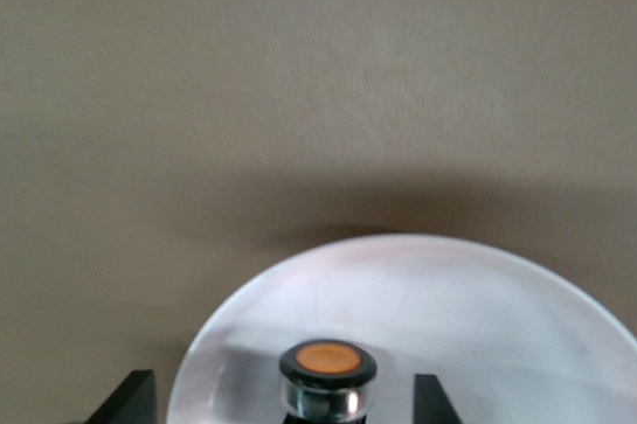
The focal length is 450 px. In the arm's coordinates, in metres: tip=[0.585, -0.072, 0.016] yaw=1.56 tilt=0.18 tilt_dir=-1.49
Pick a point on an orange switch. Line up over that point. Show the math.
Orange switch: pixel (326, 408)
Where the gripper would land: (288, 386)
Error right in the picture ≈ 0.016 m
Error up in the picture ≈ 0.000 m
Picture right, in the arm's axes = (cos(yaw), sin(yaw)) = (cos(1.56), sin(1.56)) = (0.011, 1.000)
Picture up, in the arm's axes = (-sin(yaw), cos(yaw)) = (-1.000, 0.011)
Move = error right * picture right + error up * picture up = 0.016 * (0.011, 1.000) + 0.000 * (-1.000, 0.011) = (0.000, 0.016) m
Target = tip + move = (0.585, -0.072) + (0.000, 0.016) = (0.585, -0.056) m
Length of the move = sqrt(0.000^2 + 0.016^2) = 0.016 m
Already lined up (within 0.02 m)? 0.016 < 0.02, so yes
